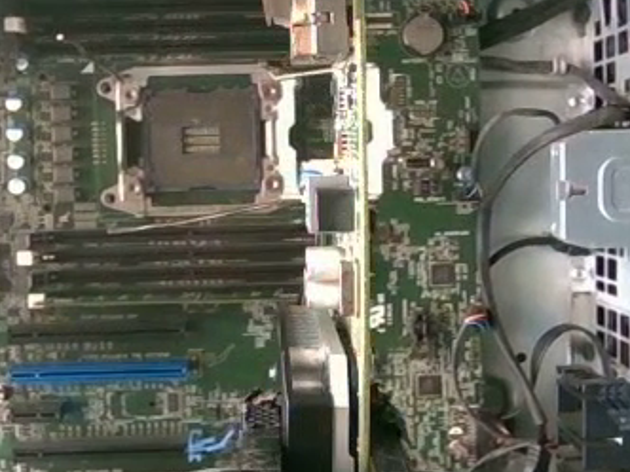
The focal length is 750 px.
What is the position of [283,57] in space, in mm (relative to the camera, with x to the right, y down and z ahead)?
(-16, -90, 374)

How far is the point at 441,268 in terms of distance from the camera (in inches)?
15.37

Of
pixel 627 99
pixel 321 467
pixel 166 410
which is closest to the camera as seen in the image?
pixel 321 467

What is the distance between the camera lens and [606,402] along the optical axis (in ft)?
1.02

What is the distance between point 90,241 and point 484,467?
235 millimetres

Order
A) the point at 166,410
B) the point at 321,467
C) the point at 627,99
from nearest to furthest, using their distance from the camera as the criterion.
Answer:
the point at 321,467 < the point at 627,99 < the point at 166,410

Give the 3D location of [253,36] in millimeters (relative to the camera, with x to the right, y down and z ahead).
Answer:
(-31, -101, 372)

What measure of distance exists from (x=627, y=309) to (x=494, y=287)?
0.07 metres

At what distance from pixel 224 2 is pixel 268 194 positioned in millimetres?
99

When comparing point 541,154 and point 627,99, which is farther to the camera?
point 541,154

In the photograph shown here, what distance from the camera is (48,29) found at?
0.36 metres

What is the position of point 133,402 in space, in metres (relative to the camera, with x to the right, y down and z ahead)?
(-0.094, 0.086, 0.385)

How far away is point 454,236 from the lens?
39.1 centimetres

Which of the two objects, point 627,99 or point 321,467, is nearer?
point 321,467

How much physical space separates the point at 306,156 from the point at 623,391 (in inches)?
7.00

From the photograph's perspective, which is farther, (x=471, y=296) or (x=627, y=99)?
(x=471, y=296)

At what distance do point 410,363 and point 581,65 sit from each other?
18.6cm

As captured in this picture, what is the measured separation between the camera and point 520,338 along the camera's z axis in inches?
16.14

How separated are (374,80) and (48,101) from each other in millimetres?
165

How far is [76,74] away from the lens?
1.211 feet

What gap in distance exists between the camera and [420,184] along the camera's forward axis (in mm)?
380

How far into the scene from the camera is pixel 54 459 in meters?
0.39

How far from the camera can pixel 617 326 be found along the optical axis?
383 mm
